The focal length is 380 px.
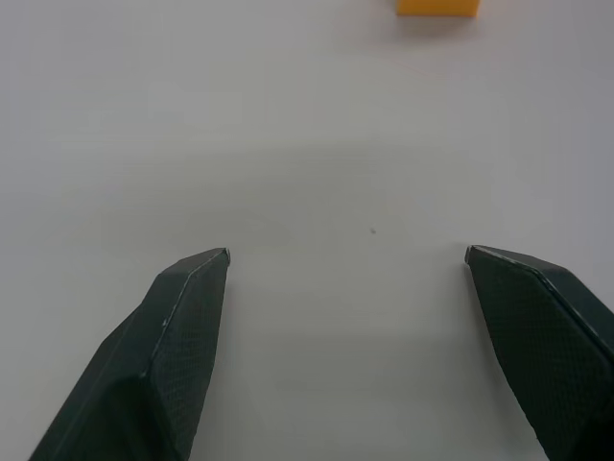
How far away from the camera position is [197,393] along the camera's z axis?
0.073 meters

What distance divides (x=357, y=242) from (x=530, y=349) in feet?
0.161

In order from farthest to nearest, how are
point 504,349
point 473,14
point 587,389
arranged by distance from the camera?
point 473,14, point 504,349, point 587,389

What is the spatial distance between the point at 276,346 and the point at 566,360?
0.061 m

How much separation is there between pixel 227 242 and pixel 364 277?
39 mm

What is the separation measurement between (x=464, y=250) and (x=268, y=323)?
0.057 meters

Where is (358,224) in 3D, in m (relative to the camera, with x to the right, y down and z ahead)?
(0.015, -0.002, 0.109)

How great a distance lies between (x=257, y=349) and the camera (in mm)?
95

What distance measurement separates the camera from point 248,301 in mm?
100

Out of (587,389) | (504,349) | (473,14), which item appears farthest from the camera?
(473,14)

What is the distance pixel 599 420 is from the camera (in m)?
0.062

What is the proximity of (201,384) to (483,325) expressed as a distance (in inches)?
2.70

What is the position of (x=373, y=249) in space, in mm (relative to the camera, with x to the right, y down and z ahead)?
(18, 5, 105)

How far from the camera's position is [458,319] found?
96 mm

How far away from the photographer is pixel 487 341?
0.305ft

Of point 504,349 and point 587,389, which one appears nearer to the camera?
point 587,389

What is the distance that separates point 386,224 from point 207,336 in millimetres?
57

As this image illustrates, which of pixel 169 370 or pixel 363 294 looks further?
pixel 363 294

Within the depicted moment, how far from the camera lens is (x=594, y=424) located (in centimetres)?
6.2

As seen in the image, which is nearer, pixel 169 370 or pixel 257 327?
pixel 169 370

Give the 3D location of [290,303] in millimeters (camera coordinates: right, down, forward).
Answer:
(-4, 19, 100)

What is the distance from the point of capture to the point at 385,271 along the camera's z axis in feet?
0.337

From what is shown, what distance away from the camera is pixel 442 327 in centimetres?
9.5
